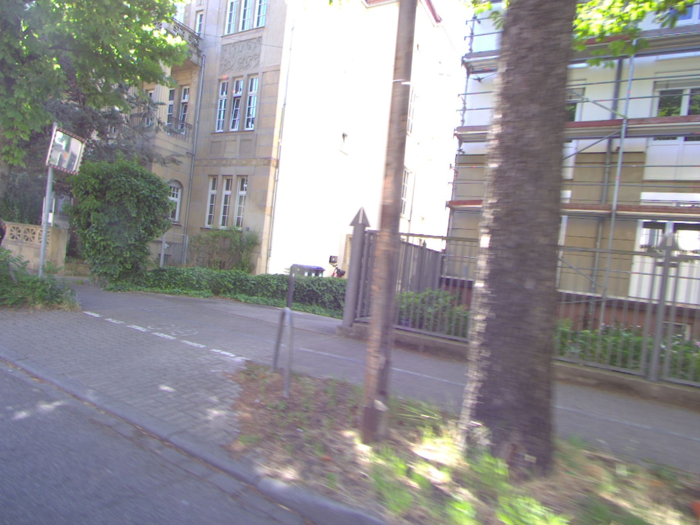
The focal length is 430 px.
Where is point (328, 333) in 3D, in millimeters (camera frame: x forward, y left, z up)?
(8663, 425, -1369)

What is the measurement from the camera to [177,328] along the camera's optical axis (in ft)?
24.7

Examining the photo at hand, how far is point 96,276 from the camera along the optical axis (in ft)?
39.1

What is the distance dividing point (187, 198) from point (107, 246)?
8167 mm

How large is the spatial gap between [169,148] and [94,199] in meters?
8.47

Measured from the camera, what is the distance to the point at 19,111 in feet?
27.8

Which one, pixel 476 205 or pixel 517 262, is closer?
pixel 517 262

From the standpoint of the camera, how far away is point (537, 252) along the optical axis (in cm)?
294

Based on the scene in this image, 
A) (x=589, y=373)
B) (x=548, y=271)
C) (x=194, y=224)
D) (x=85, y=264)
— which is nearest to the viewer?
(x=548, y=271)

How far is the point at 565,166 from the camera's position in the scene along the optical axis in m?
3.02

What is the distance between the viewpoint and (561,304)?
301 centimetres

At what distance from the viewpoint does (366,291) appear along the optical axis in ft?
29.3

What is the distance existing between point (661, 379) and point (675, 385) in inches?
52.7

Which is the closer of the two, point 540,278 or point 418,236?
point 540,278

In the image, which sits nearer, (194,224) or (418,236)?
(418,236)

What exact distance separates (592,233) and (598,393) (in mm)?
6836

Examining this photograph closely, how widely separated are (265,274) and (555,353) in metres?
15.2

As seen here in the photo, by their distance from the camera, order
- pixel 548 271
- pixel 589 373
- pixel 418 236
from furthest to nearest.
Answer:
pixel 418 236 > pixel 589 373 > pixel 548 271

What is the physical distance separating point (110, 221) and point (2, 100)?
366 cm

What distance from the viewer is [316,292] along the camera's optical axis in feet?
49.5

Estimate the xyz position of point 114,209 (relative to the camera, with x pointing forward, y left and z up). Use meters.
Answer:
(11.14, 6.04, 1.30)

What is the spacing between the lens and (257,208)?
17312 mm

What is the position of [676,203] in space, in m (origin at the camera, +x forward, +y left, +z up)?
(10.87, -8.19, 1.43)
